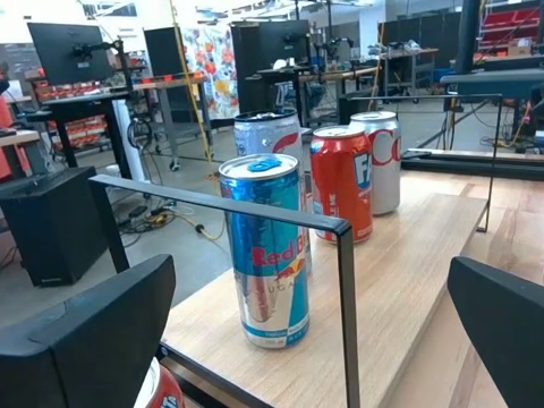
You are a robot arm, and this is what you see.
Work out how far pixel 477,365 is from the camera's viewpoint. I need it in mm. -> ~278 mm.
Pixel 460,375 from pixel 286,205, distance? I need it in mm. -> ~190 mm.
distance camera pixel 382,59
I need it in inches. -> ~165.5 in.
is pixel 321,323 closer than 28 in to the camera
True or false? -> True.
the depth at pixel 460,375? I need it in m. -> ~0.271 m.
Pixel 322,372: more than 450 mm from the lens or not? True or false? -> False.
